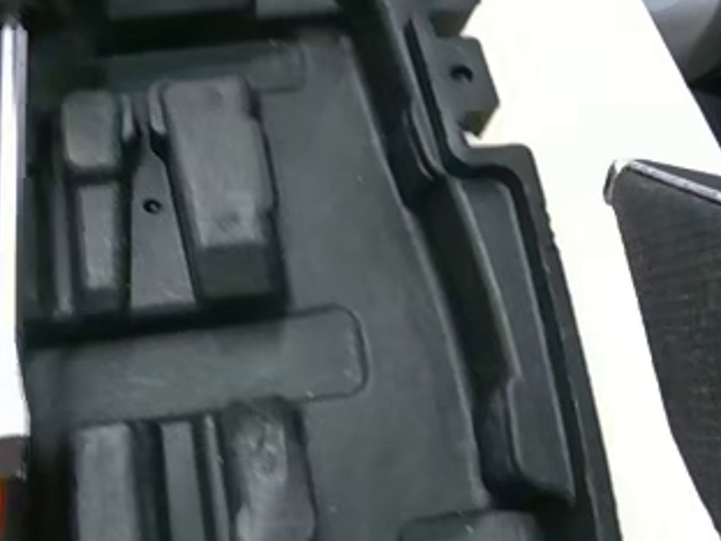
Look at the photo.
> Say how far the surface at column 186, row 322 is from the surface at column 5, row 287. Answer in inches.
1.4 inches
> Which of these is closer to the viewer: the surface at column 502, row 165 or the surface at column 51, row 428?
the surface at column 51, row 428
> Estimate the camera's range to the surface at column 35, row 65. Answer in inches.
7.7 inches
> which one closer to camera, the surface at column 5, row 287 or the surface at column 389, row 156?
the surface at column 5, row 287
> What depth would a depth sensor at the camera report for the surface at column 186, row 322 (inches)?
7.1 inches
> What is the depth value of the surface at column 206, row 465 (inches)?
6.6 inches
